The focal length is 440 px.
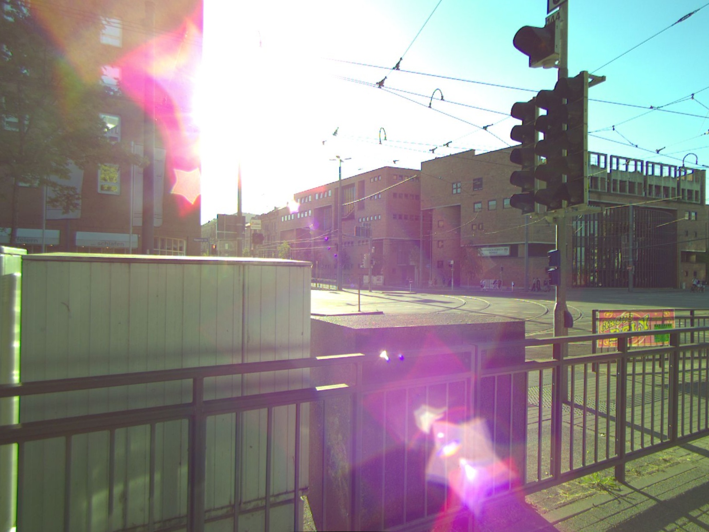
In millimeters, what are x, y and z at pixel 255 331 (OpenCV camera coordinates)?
(-2611, 1667, 11460)

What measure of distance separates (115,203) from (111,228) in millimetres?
1424

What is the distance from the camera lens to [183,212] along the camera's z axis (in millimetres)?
26972

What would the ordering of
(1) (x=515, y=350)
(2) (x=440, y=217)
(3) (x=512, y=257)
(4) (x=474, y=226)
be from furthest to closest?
(2) (x=440, y=217), (4) (x=474, y=226), (3) (x=512, y=257), (1) (x=515, y=350)

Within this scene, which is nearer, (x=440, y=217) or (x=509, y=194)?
(x=509, y=194)

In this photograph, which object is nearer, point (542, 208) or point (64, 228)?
point (542, 208)

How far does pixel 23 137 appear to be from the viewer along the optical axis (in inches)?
502

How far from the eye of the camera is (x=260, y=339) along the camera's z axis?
9925mm

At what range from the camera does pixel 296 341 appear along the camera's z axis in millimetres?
9884

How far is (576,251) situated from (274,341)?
6620cm

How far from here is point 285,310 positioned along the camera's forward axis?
58.8 ft

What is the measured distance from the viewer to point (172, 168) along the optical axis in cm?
2670

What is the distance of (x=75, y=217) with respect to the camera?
2414 cm

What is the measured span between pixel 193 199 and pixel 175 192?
3.72 ft

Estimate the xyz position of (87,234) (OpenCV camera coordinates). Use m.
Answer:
(-14.97, -1.66, 24.09)

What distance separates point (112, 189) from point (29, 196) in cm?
399

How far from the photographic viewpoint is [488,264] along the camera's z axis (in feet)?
221

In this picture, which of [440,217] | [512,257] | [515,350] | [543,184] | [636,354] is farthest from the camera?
[440,217]

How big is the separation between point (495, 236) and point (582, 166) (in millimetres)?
64678

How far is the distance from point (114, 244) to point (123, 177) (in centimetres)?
382

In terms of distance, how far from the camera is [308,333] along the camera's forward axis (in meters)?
11.2

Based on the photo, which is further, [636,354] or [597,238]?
[597,238]

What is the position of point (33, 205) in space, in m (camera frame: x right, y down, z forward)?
(-17.27, -3.10, 23.06)
